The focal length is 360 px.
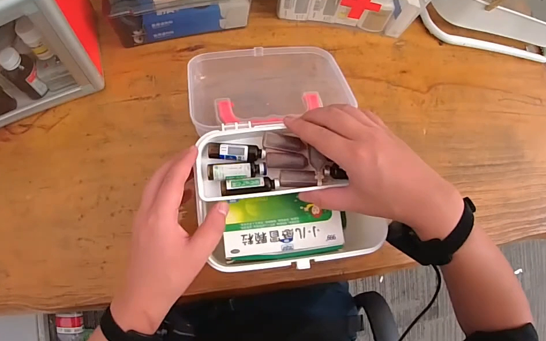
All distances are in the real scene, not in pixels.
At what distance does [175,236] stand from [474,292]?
320mm

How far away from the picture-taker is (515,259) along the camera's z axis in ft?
4.515

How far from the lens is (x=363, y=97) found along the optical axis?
1.845 feet

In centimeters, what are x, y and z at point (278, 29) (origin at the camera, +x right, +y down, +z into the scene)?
(1.6, -24.0, 57.4)

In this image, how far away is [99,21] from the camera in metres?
0.526

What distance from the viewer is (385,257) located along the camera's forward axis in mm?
505

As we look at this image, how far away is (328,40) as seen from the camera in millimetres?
580

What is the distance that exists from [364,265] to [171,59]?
429 mm

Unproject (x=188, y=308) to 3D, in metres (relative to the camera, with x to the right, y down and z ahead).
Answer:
(-0.137, 0.234, 0.554)

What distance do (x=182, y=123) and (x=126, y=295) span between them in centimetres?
27.2

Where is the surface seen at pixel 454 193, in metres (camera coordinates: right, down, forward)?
(0.194, 0.020, 0.340)

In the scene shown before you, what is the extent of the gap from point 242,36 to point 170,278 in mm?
409

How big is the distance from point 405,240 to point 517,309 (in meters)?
0.166

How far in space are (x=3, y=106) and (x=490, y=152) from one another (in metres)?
0.854

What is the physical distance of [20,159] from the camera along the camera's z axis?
458 mm

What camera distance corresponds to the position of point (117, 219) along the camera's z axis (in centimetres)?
45.5

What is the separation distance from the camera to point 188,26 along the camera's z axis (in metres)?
0.519

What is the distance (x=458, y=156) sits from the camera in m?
0.562
